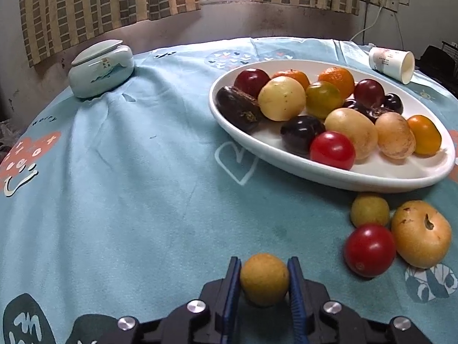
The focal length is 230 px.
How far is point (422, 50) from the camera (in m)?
0.899
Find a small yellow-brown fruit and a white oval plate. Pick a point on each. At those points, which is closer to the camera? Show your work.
Small yellow-brown fruit: at (264, 279), depth: about 10.3 cm
White oval plate: at (339, 179), depth: about 13.0 cm
Depths: 10.3 < 13.0
Answer: small yellow-brown fruit
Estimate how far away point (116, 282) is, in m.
0.115
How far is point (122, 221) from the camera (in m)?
0.144
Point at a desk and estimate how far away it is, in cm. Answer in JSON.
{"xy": [131, 210], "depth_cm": 15.0}
